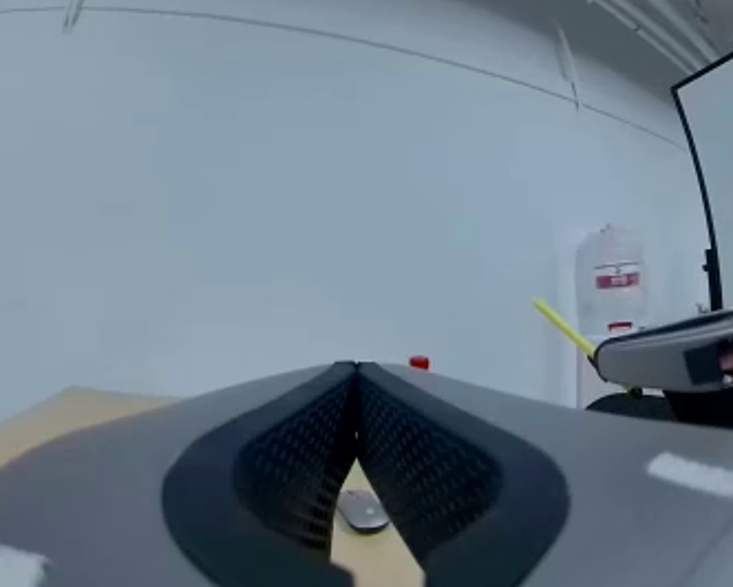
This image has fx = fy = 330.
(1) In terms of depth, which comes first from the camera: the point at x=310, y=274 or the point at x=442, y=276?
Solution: the point at x=310, y=274
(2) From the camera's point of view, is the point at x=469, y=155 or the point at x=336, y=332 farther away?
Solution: the point at x=469, y=155
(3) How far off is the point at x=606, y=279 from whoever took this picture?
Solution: ~1.32 m
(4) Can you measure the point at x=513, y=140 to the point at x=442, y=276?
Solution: ~0.76 m
